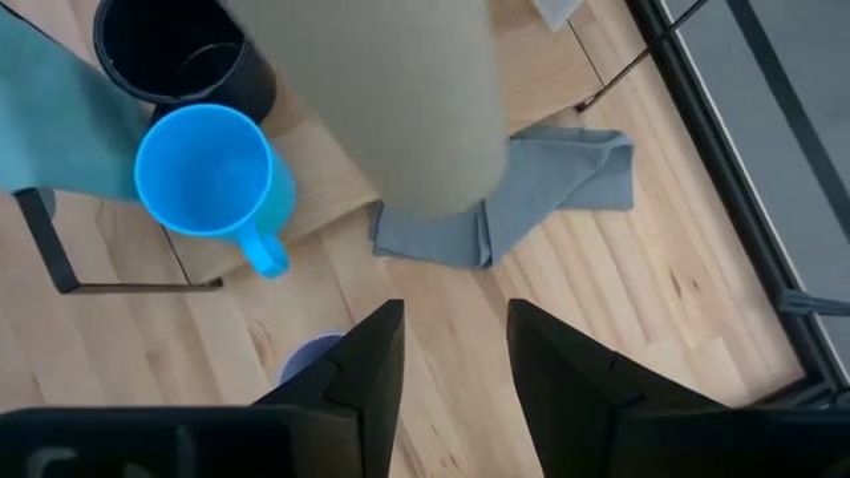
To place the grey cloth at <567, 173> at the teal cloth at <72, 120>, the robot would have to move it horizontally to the left in the image.
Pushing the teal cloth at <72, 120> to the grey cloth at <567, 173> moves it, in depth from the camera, farther
